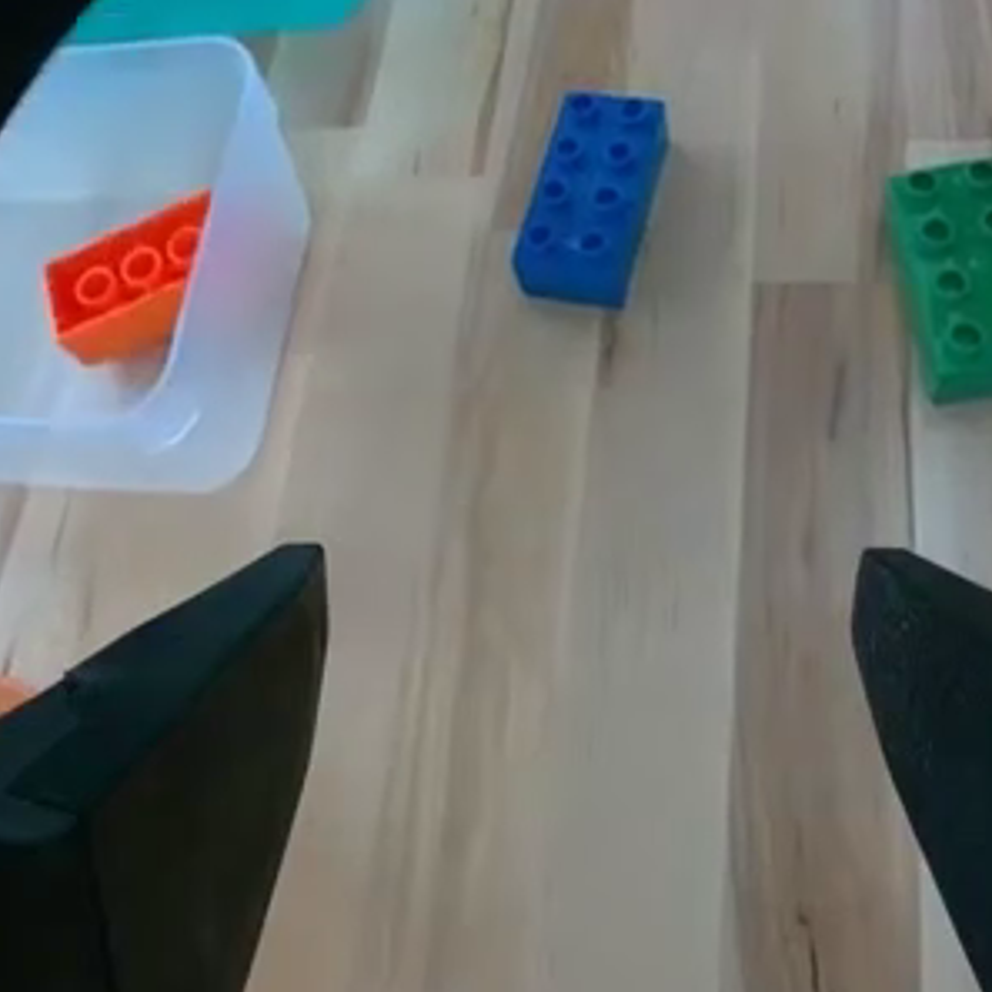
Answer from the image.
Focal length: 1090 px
**After turning the image a quarter turn clockwise, would the blue block at pixel (592,198) sit below or above the green block at pixel (973,278)?
(A) below
(B) above**
B

**Could the gripper sweep through the whole left half of the photo and hit the green block at pixel (973,278)?
(A) no
(B) yes**
A

